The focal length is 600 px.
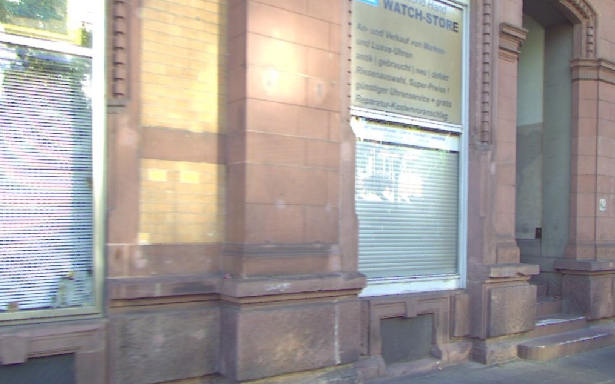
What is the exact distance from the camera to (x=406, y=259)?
6005 millimetres

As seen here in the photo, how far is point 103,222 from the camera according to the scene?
418 centimetres

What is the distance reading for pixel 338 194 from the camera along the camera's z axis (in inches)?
201

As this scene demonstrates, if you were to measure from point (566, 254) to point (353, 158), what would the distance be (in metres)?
4.26

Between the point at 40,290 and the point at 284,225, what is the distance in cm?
183

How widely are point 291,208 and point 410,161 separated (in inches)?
70.9

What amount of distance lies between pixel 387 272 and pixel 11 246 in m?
3.34

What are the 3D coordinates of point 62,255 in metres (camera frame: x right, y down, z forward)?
(-1.75, 0.44, 4.29)

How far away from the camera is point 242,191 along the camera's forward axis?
15.2 feet

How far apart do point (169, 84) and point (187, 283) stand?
4.69ft

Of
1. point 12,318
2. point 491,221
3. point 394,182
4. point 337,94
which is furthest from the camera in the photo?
point 491,221

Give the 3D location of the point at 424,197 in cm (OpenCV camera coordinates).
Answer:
(121, 6, 622)

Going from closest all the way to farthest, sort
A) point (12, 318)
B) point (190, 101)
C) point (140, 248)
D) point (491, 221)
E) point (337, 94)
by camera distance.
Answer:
1. point (12, 318)
2. point (140, 248)
3. point (190, 101)
4. point (337, 94)
5. point (491, 221)

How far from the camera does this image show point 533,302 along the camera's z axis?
672 cm

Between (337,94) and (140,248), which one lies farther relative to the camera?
(337,94)

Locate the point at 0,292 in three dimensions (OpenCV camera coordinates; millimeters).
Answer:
(-2083, 659, 4053)

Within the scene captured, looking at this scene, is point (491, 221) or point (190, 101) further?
point (491, 221)

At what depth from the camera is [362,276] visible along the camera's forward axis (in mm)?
5675

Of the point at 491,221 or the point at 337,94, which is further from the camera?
the point at 491,221

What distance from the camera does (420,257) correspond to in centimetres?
613

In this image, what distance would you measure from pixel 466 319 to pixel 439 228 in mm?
970

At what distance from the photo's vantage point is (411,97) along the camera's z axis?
19.9 feet

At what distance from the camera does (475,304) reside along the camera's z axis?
6.38m
